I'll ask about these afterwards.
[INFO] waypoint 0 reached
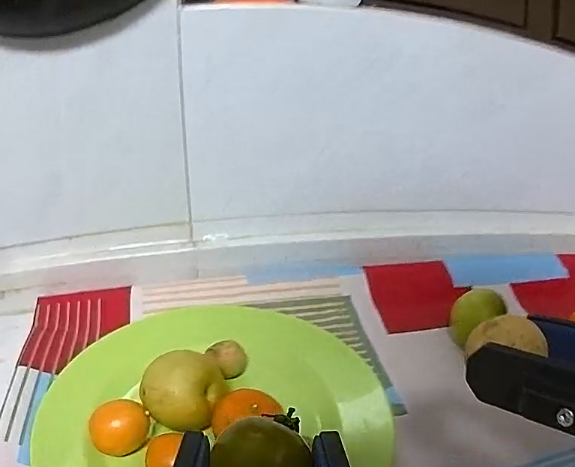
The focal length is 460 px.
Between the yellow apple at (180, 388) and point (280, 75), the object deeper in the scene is point (280, 75).
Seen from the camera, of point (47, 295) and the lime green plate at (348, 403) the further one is point (47, 295).
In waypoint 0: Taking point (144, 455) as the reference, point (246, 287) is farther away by 15.5 centimetres.
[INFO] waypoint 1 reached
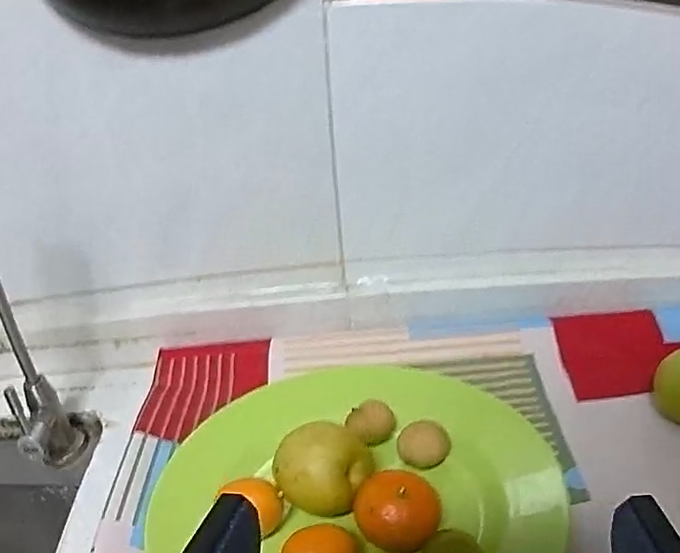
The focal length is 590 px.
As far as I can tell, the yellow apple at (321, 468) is 27.3 centimetres from the camera.
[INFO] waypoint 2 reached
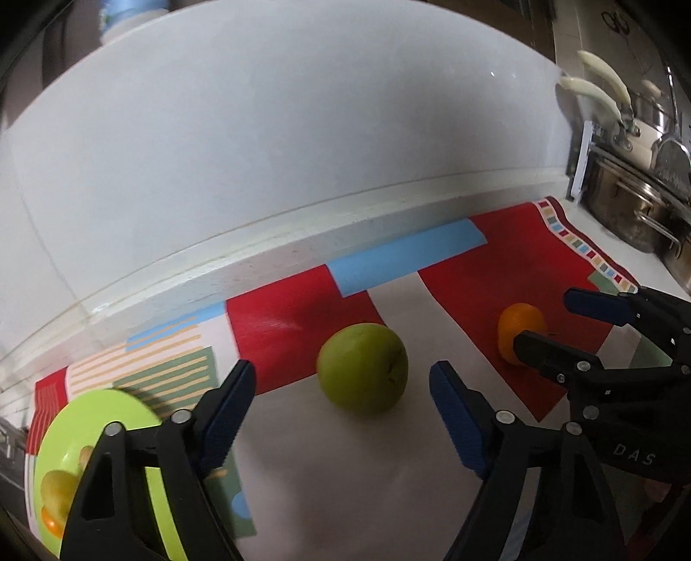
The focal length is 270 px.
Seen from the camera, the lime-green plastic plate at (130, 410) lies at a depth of 12.4 centimetres.
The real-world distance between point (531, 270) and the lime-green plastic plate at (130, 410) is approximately 34.8 centimetres.
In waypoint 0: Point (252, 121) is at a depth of 37.4 centimetres.
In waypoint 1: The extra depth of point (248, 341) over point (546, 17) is 8.5 centimetres.
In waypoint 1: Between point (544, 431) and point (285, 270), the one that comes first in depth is point (544, 431).
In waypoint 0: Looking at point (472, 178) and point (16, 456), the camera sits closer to point (16, 456).
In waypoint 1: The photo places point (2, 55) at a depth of 35.4 centimetres.
